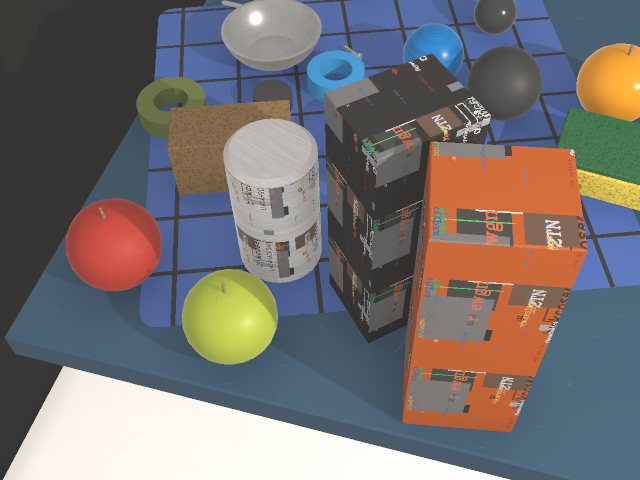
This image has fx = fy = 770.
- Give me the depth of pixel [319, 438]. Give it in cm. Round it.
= 123
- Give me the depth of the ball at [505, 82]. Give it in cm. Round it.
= 67
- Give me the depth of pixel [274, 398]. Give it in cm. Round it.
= 55
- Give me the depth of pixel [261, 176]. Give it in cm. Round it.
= 52
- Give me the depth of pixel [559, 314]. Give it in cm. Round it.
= 41
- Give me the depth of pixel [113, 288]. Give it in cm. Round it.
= 58
